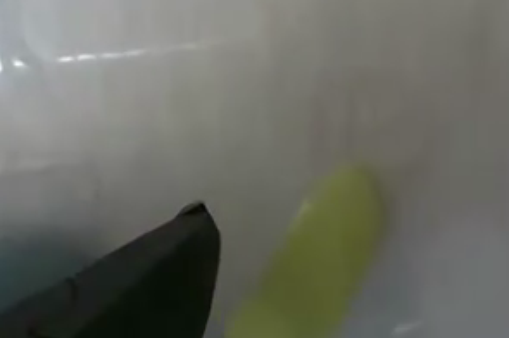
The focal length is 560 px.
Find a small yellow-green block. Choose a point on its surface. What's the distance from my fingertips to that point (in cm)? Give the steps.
Where the fingertips would meet: pixel (392, 230), depth ~ 11.0 cm
Small yellow-green block: pixel (309, 264), depth ~ 14.1 cm
Ahead = object depth - fingertip depth = 14.1 - 11.0 = 3.1 cm
Right of the fingertips ~ -1.8 cm
Down from the fingertips ~ 1.4 cm
Distance = sqrt(ahead**2 + right**2 + down**2) = sqrt(3.1**2 + (-1.8)**2 + 1.4**2) = 3.8 cm
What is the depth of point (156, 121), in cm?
14.9
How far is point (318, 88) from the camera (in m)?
0.135
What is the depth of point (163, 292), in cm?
8.0
